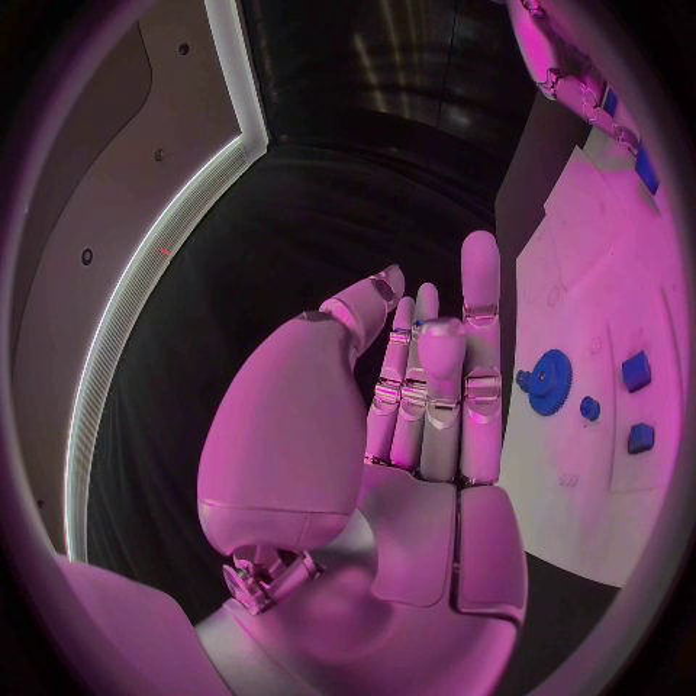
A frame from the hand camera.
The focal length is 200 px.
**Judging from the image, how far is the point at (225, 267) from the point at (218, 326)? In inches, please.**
9.8 in

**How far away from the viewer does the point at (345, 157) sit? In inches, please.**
35.7 in

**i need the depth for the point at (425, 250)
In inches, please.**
25.3 in

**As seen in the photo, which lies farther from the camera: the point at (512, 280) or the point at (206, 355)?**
the point at (206, 355)

